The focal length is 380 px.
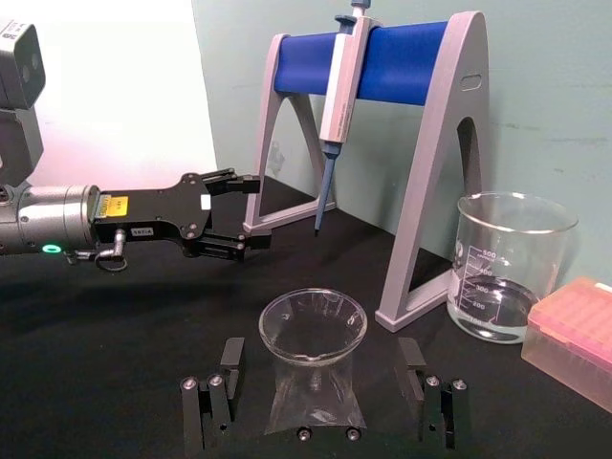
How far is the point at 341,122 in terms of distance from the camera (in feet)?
1.250

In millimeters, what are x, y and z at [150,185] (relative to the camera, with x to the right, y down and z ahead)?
(-423, -123, 1038)

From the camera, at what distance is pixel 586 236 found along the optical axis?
34.4cm

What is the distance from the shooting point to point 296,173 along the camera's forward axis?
2.459ft

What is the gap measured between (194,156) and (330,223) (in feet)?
2.029

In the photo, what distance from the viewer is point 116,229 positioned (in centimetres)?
31.8

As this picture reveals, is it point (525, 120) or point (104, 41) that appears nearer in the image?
point (525, 120)

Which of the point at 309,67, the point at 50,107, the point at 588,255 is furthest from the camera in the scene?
the point at 50,107

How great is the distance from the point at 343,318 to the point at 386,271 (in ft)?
0.966

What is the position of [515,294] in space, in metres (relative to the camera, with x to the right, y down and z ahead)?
(0.182, 0.055, 0.320)

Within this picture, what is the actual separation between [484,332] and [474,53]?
241 millimetres

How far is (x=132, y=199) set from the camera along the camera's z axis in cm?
33.4

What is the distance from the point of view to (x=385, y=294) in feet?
1.203

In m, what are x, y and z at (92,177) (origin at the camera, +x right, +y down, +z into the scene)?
(-0.543, -0.134, 0.961)

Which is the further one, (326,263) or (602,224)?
(326,263)

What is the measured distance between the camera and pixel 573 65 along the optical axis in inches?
12.46

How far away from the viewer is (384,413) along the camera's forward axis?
28.2 cm

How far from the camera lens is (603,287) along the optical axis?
0.326 metres

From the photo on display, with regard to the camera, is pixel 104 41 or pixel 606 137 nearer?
pixel 606 137

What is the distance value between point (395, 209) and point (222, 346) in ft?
1.038

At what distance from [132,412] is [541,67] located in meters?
0.455

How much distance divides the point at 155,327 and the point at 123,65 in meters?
0.773

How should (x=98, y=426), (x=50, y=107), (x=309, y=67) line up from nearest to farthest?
1. (x=98, y=426)
2. (x=309, y=67)
3. (x=50, y=107)
